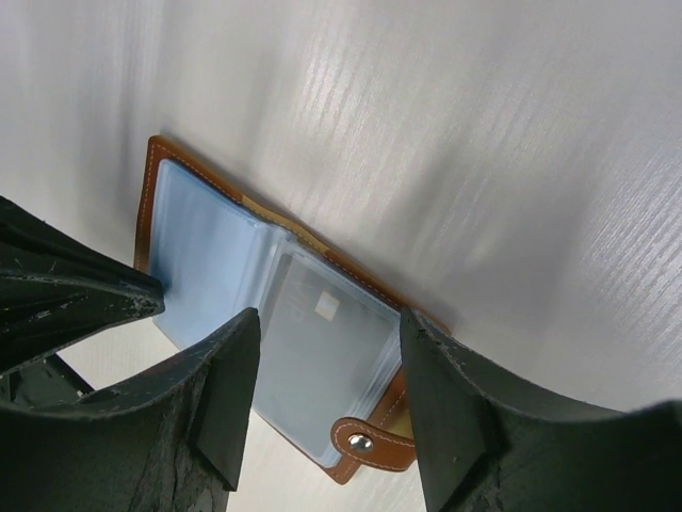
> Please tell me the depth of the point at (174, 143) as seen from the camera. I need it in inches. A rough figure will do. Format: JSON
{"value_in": 8}
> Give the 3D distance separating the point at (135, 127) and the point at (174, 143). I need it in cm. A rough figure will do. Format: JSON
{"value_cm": 3}
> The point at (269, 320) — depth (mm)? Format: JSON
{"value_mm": 185}
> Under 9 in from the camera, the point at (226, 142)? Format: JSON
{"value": true}
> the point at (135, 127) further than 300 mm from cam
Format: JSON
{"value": false}
